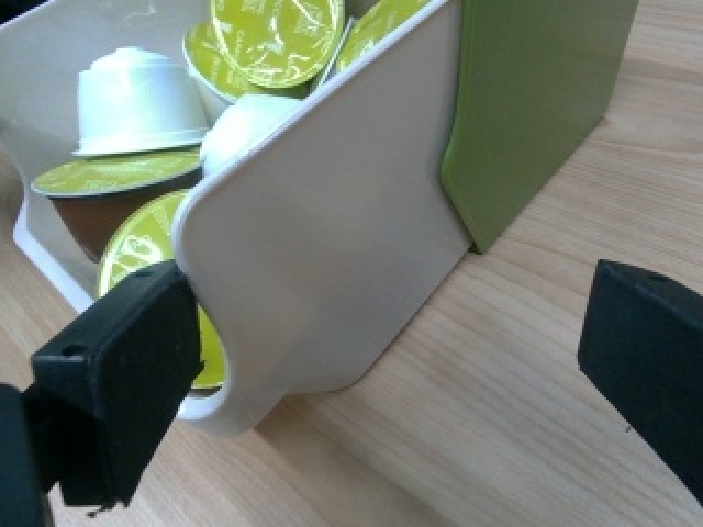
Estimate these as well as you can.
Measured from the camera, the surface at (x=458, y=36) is 12.4 centimeters away.
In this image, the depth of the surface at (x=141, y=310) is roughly 7.1 centimeters.
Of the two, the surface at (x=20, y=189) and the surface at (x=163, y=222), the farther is the surface at (x=20, y=189).
